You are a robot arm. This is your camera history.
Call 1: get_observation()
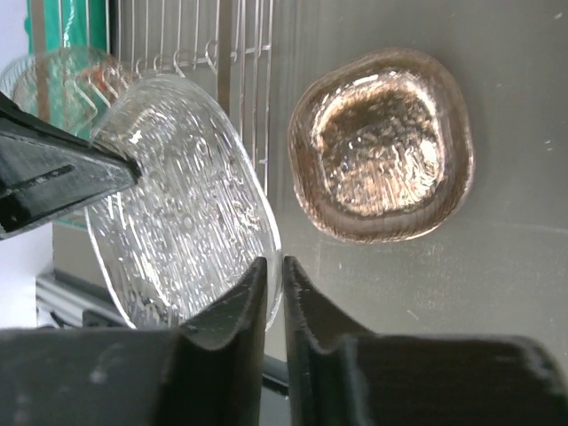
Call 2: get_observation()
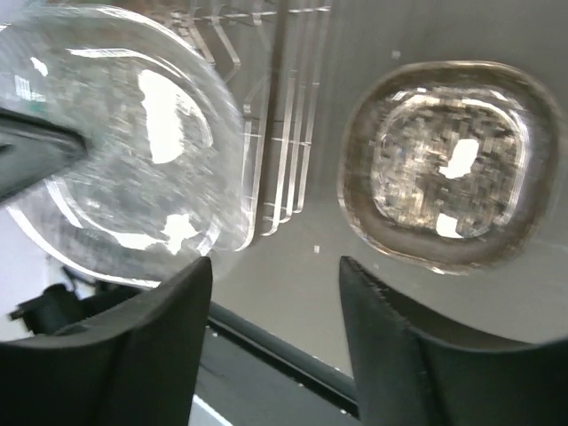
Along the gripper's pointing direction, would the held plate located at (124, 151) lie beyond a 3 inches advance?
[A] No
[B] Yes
[A] No
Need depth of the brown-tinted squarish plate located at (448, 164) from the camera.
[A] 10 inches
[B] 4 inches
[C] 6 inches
[A] 10 inches
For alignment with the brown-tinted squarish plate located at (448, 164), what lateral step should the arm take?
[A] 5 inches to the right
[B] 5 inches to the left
[A] 5 inches to the right
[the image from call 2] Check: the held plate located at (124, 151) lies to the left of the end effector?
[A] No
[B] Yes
[B] Yes
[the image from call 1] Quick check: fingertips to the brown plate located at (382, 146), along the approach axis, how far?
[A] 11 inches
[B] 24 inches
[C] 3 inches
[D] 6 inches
[D] 6 inches
